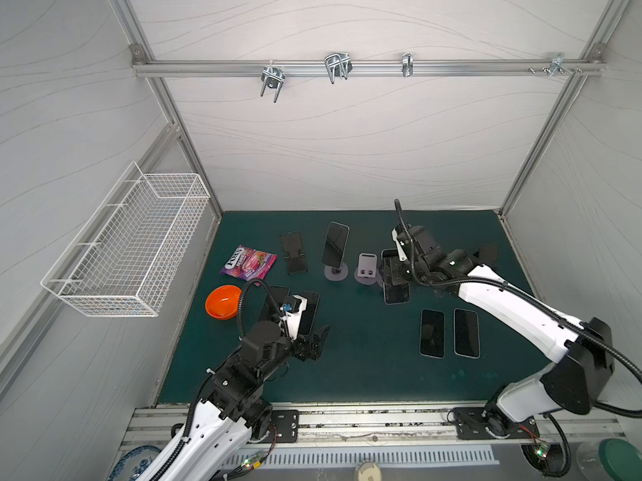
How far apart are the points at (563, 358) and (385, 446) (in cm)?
49.9
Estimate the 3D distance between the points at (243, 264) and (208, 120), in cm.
47.9
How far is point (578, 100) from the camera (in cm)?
89.2
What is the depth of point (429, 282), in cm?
57.5
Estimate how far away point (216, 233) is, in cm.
119.6
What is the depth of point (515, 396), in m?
0.601
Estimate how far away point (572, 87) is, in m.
0.870
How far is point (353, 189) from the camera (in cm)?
115.7
